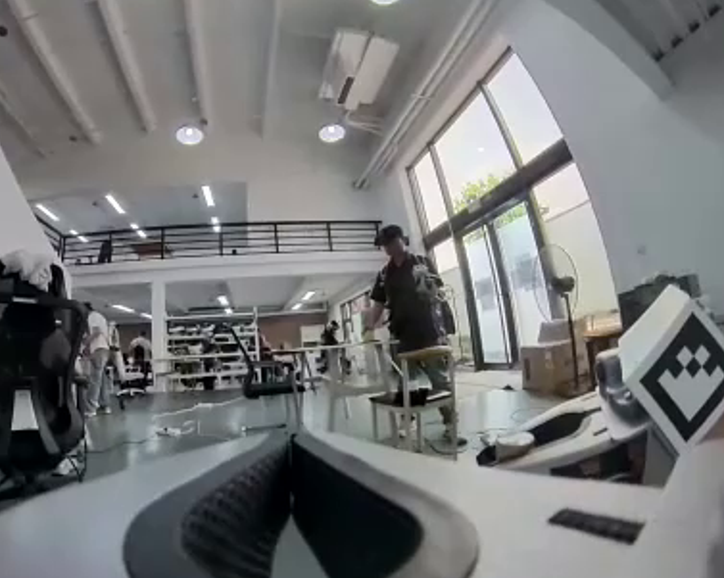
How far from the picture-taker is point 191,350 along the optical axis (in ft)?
17.46

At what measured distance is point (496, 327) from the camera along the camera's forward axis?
4.88 meters

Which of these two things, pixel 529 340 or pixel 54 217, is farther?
pixel 54 217

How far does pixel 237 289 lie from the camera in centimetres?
663.4

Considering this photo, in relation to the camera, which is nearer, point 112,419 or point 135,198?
point 112,419

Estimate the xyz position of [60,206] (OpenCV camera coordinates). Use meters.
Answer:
(-7.538, -2.267, 4.746)

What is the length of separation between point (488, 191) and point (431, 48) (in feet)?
8.91

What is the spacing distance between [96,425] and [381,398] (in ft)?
10.44

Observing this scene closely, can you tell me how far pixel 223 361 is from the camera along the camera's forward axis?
5.76m

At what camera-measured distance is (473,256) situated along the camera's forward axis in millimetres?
5319

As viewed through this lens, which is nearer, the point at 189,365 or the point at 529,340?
the point at 529,340

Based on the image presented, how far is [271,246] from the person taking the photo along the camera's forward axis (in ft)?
21.39

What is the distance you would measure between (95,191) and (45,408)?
6.86m

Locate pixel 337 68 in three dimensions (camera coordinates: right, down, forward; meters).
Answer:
(-0.250, -3.780, 4.300)

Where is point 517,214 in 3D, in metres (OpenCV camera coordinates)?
(2.424, -1.134, 4.356)

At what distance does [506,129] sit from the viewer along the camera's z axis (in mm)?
4178

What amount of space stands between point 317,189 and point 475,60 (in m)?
4.41

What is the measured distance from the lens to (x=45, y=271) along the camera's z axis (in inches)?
25.96

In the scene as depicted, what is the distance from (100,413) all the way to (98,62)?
610.4 centimetres

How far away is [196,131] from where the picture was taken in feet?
14.41

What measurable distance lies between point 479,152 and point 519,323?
290.0 cm

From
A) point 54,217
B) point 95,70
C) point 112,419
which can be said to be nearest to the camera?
point 112,419

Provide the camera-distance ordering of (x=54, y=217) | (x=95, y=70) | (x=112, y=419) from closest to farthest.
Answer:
1. (x=112, y=419)
2. (x=95, y=70)
3. (x=54, y=217)
